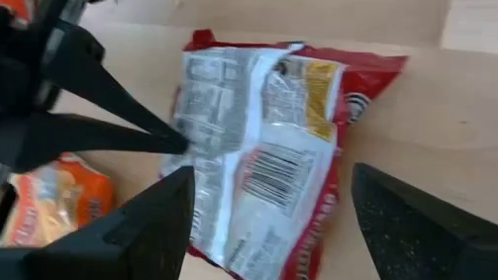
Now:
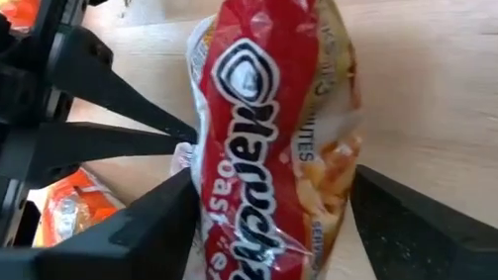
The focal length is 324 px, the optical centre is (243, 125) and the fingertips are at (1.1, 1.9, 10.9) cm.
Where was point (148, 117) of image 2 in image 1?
[134, 116]
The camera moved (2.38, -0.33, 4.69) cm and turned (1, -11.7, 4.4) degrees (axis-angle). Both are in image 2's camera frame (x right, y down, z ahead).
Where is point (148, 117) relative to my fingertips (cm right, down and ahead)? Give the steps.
In image 1: (134, 116)
Lens distortion: small
With the camera's turn undone = (134, 116) rotated by (-1, 11.7, -4.4) degrees = (204, 127)
Parallax in x = 204 − 148 = 56 px
Pixels from centre = 204 − 243 = -39 px
Depth = (focal length × move right − pixels from centre × move ahead) ÷ parallax = (324 × 2.38 − (-39) × 4.69) ÷ 56 = (771.12 − (-182.91)) ÷ 56 = 954.03 ÷ 56 = 17.0 cm
Right of the camera = (x − centre x) × depth ÷ focal length = (148 − 243) × 17.0 ÷ 324 = -5.0 cm
Down from the camera = (y − centre y) × depth ÷ focal length = (117 − 125) × 17.0 ÷ 324 = -0.4 cm
From the fingertips = (right, down, depth) − fingertips = (-5.0, -0.4, 17.0) − (1.1, 1.9, 10.9) = (-6.1, -2.3, 6.1) cm
Is that point where the fingertips would close? no
